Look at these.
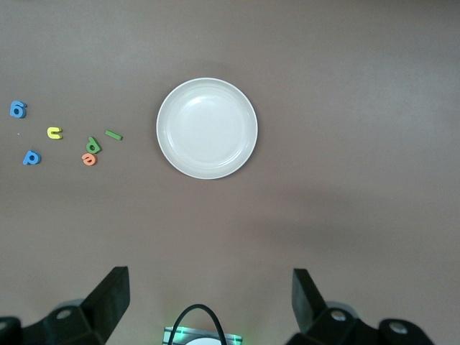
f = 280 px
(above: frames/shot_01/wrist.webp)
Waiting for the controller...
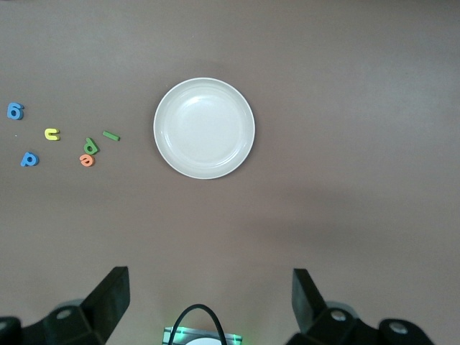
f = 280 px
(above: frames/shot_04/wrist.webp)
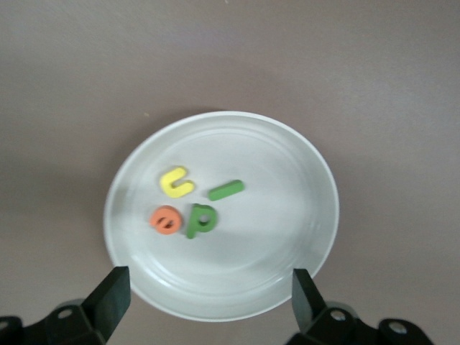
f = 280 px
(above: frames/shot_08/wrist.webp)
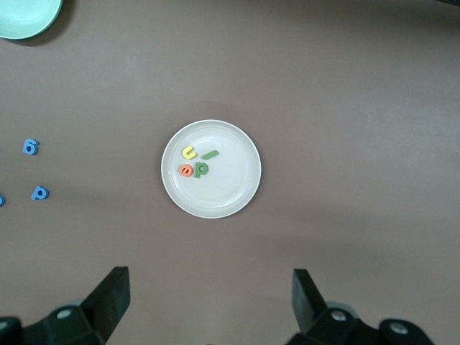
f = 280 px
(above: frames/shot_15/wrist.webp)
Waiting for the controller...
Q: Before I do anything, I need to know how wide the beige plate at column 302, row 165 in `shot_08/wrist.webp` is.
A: 0.199 m, roughly.
